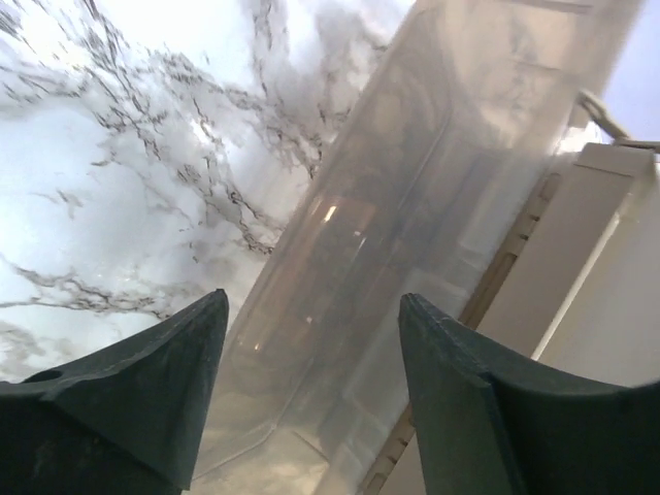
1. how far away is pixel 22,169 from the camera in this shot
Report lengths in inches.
8.4 inches
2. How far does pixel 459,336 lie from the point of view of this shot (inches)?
3.8 inches
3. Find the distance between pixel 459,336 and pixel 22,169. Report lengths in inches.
9.3 inches
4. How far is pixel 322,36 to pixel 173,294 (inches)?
8.5 inches
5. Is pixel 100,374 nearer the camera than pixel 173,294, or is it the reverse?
Pixel 100,374
